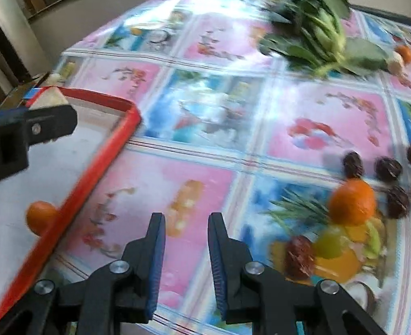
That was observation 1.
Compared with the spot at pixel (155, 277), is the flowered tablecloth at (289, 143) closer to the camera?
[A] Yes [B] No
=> [B] No
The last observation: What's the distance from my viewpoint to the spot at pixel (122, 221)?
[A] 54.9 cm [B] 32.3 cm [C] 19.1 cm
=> [C] 19.1 cm
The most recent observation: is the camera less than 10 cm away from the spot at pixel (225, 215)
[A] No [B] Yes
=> [A] No
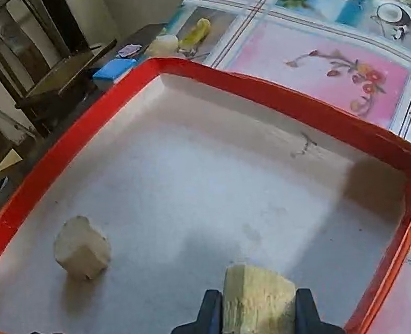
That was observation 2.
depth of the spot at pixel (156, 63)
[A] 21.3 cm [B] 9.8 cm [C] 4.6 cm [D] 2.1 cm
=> [A] 21.3 cm
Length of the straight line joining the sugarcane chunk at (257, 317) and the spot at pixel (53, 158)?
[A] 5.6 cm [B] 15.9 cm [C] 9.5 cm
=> [B] 15.9 cm
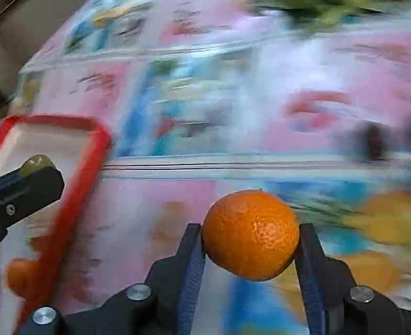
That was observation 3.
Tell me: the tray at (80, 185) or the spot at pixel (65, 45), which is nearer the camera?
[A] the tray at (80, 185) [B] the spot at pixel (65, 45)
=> [A] the tray at (80, 185)
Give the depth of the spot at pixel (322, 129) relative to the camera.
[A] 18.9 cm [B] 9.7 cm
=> [A] 18.9 cm
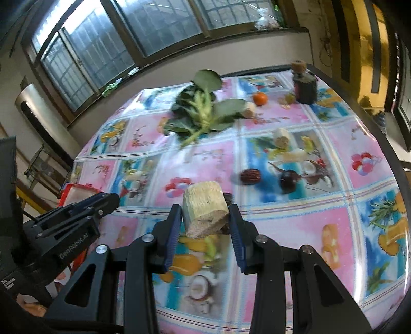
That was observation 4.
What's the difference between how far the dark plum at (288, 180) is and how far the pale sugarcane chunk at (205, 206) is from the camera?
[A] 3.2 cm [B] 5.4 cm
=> [B] 5.4 cm
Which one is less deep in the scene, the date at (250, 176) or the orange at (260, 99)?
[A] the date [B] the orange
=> [A] the date
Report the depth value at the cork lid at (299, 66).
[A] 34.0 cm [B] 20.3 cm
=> [B] 20.3 cm
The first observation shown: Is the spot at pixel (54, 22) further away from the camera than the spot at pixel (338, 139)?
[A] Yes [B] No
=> [A] Yes
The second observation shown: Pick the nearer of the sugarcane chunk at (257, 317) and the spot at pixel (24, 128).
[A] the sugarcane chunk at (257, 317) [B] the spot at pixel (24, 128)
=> [A] the sugarcane chunk at (257, 317)
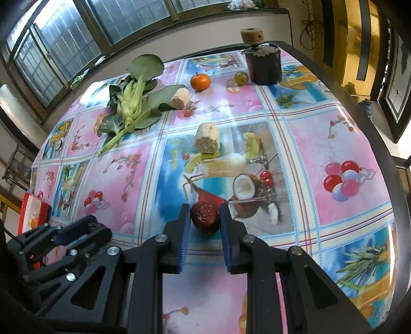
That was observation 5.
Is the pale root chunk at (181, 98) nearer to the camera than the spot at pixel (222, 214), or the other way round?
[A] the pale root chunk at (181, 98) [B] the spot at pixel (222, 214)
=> [B] the spot at pixel (222, 214)
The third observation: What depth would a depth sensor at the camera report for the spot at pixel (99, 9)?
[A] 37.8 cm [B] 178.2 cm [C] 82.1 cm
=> [A] 37.8 cm
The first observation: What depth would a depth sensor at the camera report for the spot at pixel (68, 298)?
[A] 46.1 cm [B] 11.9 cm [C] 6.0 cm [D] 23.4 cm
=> [C] 6.0 cm
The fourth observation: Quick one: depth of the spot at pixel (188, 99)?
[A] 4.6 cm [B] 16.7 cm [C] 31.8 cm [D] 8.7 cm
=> [C] 31.8 cm
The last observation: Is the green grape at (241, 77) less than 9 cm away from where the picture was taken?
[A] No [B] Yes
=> [A] No
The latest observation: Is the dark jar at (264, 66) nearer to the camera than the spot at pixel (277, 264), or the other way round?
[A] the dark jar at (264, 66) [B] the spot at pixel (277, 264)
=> [B] the spot at pixel (277, 264)
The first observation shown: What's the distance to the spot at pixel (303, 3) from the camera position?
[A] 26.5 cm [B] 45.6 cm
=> [A] 26.5 cm
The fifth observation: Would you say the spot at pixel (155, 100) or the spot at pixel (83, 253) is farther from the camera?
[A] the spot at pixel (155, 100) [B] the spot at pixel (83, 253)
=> [A] the spot at pixel (155, 100)
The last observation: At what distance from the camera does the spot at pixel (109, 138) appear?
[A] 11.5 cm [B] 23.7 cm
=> [B] 23.7 cm
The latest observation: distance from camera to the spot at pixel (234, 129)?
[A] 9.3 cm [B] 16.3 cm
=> [B] 16.3 cm
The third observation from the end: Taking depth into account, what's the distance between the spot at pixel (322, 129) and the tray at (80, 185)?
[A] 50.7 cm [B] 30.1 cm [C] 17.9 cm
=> [C] 17.9 cm
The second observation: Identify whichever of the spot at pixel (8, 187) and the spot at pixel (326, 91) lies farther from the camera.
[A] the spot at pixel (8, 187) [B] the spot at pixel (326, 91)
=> [A] the spot at pixel (8, 187)
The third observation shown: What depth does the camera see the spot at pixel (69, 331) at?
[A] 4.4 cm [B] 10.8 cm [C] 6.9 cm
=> [C] 6.9 cm
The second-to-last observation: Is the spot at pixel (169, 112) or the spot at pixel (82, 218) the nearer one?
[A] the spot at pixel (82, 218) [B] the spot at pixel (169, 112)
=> [A] the spot at pixel (82, 218)
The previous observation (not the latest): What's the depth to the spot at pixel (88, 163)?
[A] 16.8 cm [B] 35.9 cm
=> [B] 35.9 cm
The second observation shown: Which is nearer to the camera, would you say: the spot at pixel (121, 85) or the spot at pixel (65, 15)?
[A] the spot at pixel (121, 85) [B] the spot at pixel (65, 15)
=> [A] the spot at pixel (121, 85)
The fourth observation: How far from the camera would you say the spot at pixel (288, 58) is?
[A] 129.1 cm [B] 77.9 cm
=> [B] 77.9 cm
